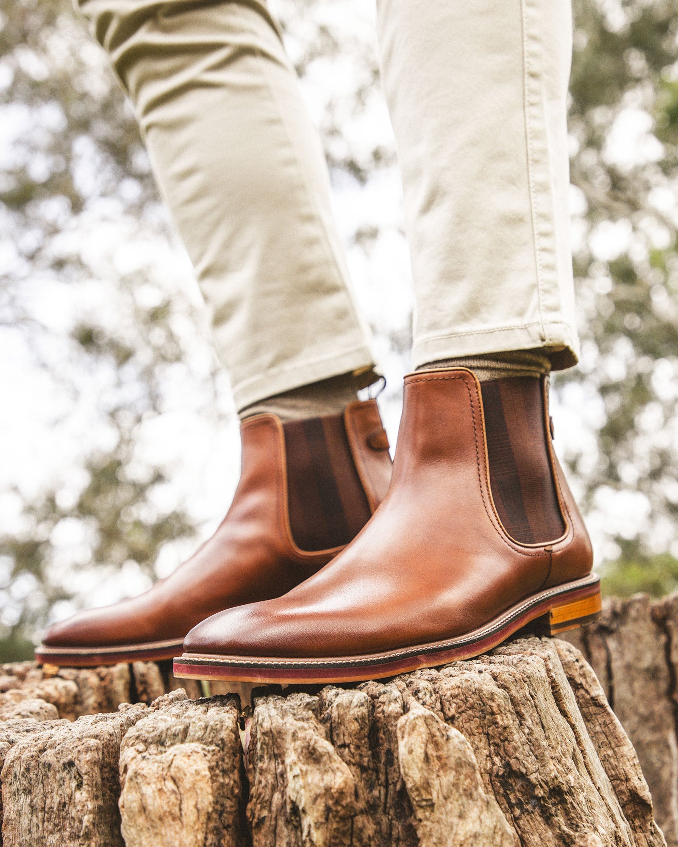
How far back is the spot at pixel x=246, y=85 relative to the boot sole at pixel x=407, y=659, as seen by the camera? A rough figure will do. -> 0.23 m
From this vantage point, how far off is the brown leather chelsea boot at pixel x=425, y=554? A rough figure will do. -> 0.76 m
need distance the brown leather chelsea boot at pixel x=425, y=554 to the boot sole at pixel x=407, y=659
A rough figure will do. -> 0.08 m
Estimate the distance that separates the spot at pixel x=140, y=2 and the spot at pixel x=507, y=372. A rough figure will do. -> 0.43 m
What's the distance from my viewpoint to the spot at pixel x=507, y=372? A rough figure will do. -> 0.81 m
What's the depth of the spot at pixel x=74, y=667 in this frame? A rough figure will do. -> 0.96 m
